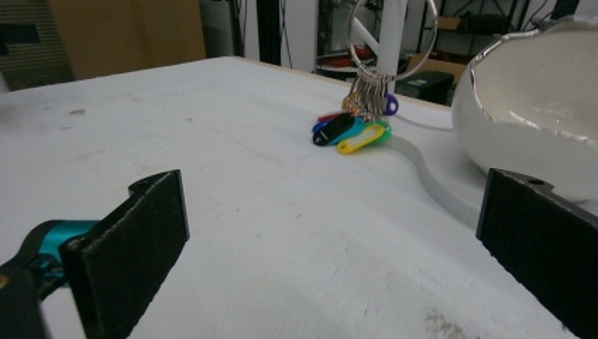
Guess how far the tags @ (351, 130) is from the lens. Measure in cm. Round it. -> Somewhere near 30 cm.
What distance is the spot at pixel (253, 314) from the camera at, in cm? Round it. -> 15 cm from the camera.
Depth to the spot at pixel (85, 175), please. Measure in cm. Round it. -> Around 26 cm.
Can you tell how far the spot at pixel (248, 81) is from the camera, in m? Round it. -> 0.52 m or so.
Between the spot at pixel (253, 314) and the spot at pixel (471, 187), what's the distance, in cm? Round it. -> approx 17 cm
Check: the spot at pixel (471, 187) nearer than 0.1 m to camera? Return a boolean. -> False
